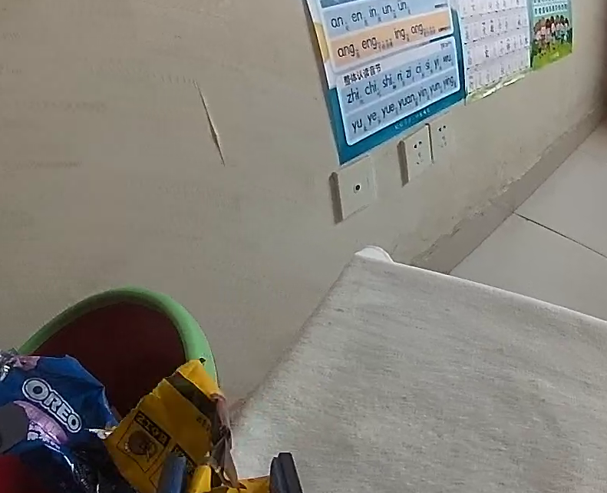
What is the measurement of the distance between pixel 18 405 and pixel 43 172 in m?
0.333

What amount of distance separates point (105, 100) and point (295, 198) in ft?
1.032

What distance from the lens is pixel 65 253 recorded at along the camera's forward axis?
474mm

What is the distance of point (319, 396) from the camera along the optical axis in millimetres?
321

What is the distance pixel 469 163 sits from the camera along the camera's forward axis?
1011 millimetres

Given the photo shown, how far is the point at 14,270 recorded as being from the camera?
0.436m

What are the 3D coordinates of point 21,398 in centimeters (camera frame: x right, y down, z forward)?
(-12.3, 6.2, 17.2)

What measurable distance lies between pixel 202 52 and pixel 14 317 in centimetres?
37.1

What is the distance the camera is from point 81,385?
0.199 metres

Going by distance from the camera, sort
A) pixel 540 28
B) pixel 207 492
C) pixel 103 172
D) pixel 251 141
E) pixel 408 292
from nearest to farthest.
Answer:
pixel 207 492 → pixel 408 292 → pixel 103 172 → pixel 251 141 → pixel 540 28

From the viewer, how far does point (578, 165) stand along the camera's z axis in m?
1.436

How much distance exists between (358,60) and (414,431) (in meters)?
0.567

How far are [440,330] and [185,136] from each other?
0.358 meters

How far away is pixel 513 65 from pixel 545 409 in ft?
3.302

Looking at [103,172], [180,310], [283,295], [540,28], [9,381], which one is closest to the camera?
[9,381]

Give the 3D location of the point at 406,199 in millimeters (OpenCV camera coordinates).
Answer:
(195, -94, 884)

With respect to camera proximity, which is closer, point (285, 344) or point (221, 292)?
point (221, 292)

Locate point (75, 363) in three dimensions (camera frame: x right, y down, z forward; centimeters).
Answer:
(-10.8, 5.3, 20.1)

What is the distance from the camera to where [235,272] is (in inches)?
25.88

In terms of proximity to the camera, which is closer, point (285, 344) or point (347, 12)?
point (347, 12)

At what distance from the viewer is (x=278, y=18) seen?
56.7 centimetres

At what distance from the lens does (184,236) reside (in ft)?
1.902
